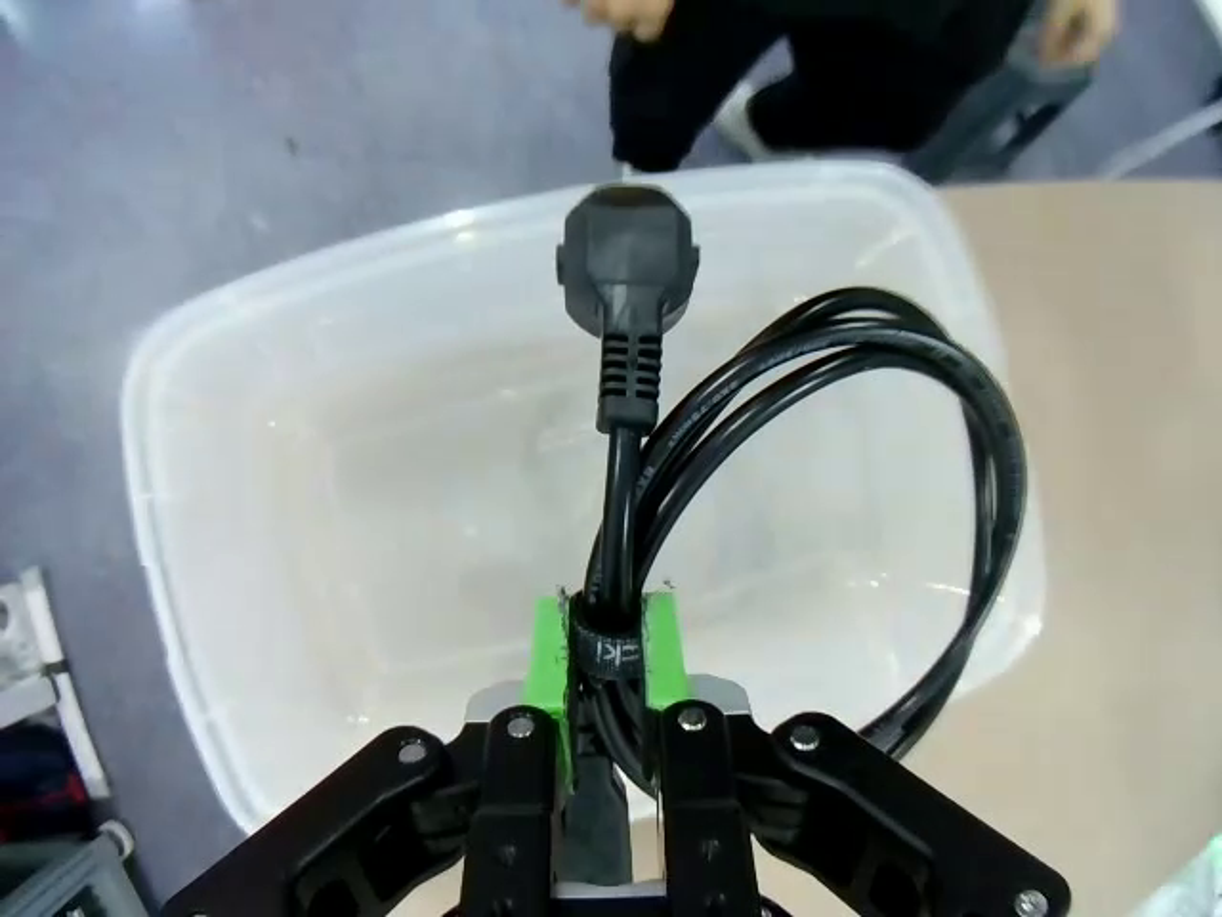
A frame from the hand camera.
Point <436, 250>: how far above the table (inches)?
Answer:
4.1 inches
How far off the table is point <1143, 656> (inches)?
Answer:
0.0 inches
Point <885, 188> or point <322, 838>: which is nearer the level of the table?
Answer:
Point <885, 188>
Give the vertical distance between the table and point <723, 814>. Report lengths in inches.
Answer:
9.9 inches
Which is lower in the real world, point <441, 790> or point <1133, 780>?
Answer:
Point <1133, 780>
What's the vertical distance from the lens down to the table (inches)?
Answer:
13.2 inches
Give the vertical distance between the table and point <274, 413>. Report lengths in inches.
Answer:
0.8 inches
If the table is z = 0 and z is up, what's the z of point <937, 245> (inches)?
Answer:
4.2 inches
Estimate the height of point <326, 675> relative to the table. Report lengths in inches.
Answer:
0.7 inches
